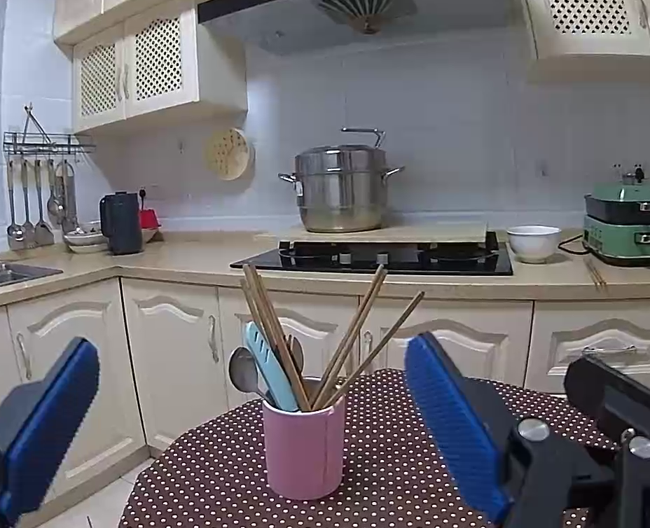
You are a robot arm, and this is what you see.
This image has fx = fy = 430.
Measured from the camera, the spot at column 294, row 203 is 1646 mm away.
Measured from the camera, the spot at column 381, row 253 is 1096 mm away.
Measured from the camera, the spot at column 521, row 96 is 1256 mm away.
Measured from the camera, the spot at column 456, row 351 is 940 mm away.
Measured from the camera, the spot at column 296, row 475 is 391 mm away.
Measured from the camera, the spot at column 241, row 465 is 453 mm away.
